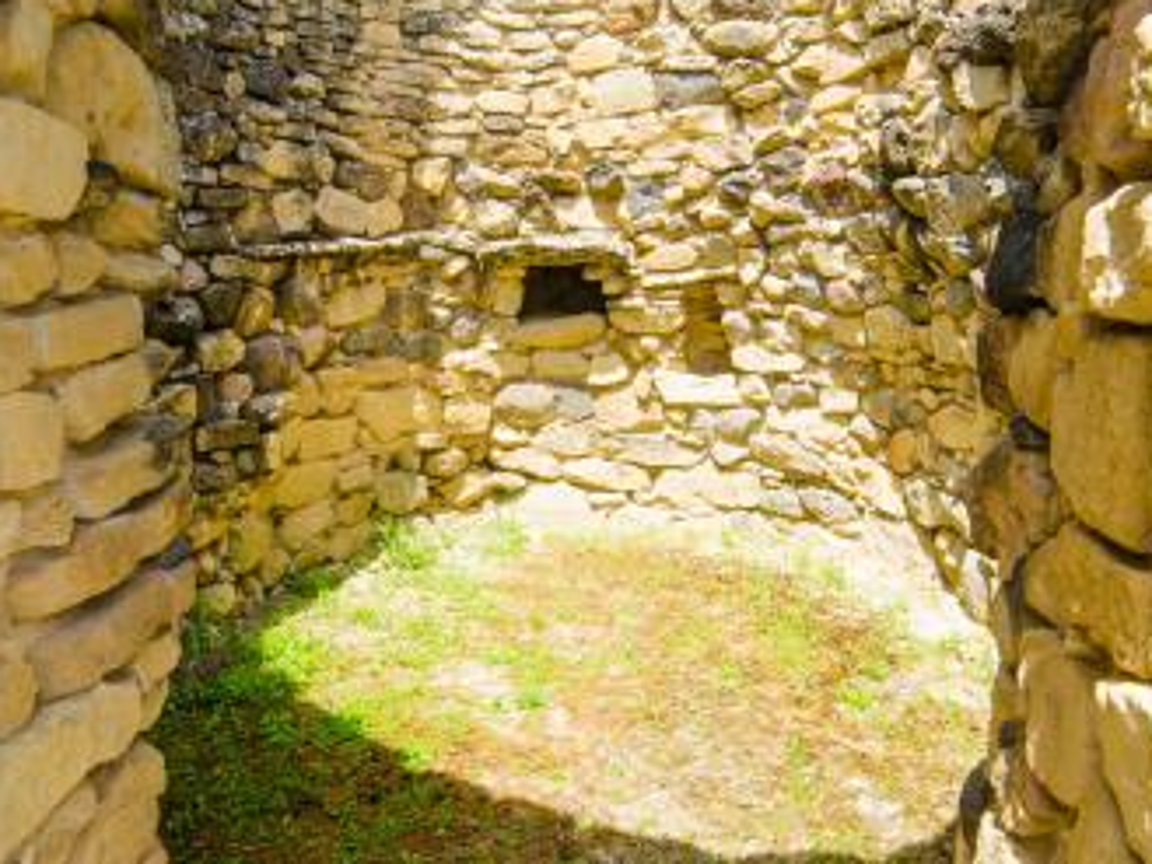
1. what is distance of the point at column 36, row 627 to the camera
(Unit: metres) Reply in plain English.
It's about 1.53 meters away.
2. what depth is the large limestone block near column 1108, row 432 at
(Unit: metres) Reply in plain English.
Close to 1.34 meters.
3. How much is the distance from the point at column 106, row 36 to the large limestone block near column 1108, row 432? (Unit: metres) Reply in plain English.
The distance is about 1.47 meters.
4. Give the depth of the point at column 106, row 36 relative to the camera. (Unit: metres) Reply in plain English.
Approximately 1.69 meters.
